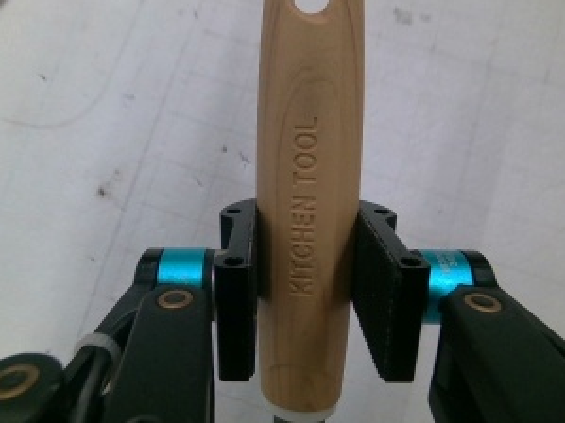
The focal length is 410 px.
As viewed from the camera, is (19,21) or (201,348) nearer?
(201,348)

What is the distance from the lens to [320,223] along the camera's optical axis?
85 millimetres

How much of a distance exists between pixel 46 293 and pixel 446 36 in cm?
19.5

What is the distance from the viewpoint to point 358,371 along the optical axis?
15.1 cm

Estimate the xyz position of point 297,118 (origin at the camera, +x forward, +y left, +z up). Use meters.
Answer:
(0.085, -0.003, 0.019)

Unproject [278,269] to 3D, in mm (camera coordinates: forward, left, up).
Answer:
(86, 1, -12)

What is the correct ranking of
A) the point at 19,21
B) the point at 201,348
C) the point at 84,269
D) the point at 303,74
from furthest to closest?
the point at 19,21, the point at 84,269, the point at 303,74, the point at 201,348

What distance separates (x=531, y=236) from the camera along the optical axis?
0.162 meters

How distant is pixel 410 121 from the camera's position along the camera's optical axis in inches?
6.70

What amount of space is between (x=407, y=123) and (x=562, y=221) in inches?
2.78

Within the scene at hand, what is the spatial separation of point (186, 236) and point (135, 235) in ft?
0.067

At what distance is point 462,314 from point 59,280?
5.74 inches

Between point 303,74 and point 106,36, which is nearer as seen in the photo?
point 303,74

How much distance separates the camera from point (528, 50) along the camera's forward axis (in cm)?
17.7

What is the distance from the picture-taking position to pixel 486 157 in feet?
0.551

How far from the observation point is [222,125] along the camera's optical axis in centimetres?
16.9

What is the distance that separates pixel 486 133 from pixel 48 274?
18.4 cm

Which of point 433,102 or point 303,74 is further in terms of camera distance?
point 433,102

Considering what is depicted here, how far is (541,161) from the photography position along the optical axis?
0.168 m

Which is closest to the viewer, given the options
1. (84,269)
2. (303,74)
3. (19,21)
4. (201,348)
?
(201,348)

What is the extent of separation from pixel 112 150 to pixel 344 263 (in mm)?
120

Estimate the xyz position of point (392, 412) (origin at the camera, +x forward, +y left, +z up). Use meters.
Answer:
(0.148, -0.039, -0.073)

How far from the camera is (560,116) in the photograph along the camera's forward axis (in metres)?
0.172
